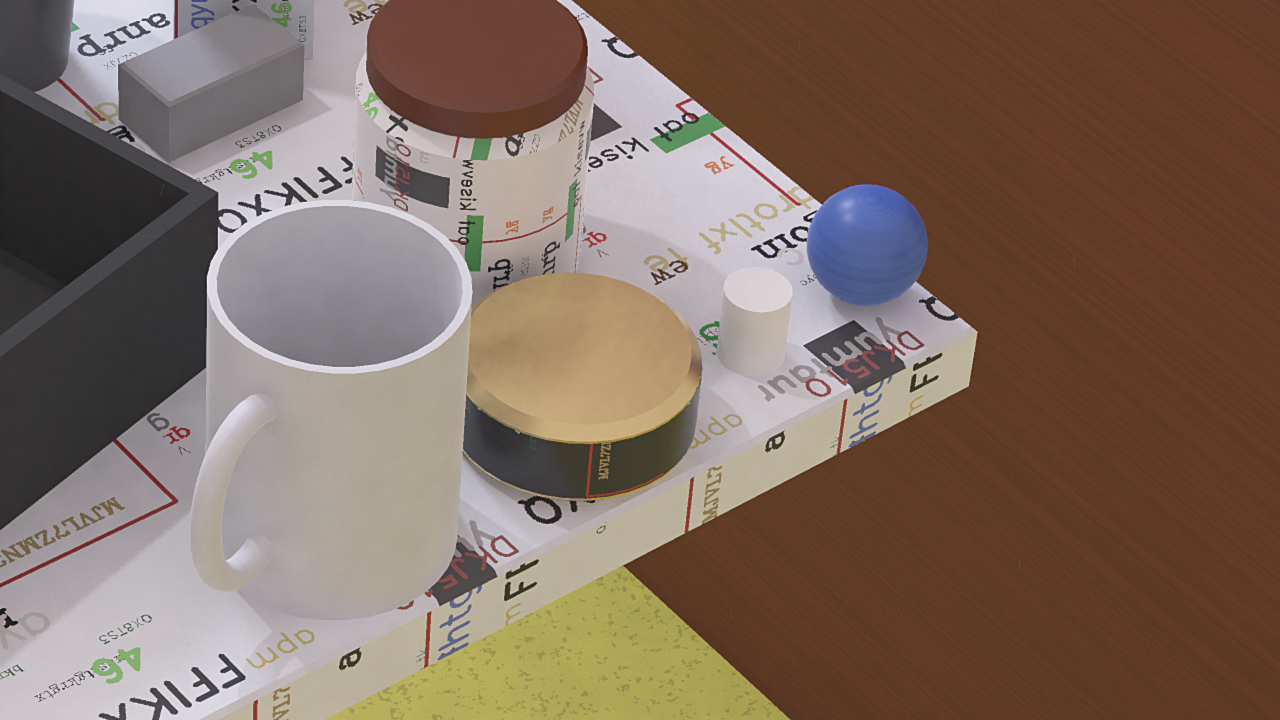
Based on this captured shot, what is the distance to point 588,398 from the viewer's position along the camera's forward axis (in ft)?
4.84

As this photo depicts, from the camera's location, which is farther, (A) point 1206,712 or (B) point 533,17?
(A) point 1206,712

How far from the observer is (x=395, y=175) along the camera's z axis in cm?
151.0

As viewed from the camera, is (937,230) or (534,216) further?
(937,230)

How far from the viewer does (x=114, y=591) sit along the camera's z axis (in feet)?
4.73

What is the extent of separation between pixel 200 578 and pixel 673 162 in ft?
0.91

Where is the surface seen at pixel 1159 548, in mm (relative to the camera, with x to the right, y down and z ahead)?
(230, 83, 1960)

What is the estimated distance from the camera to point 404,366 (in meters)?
1.37

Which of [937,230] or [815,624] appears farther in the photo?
[815,624]

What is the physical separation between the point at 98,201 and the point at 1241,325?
55.7cm

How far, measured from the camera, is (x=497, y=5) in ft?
5.01

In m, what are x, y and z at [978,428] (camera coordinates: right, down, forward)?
(0.155, 0.031, 2.035)

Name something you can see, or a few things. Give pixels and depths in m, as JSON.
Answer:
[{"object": "block", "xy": [210, 82], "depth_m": 1.597}, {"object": "ball", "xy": [867, 245], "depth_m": 1.544}]

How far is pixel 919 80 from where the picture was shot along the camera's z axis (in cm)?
196.7

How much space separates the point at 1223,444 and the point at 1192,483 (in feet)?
0.11

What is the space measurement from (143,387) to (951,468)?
0.65 m

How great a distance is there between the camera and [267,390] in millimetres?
1379

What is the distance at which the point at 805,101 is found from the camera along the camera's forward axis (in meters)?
2.04
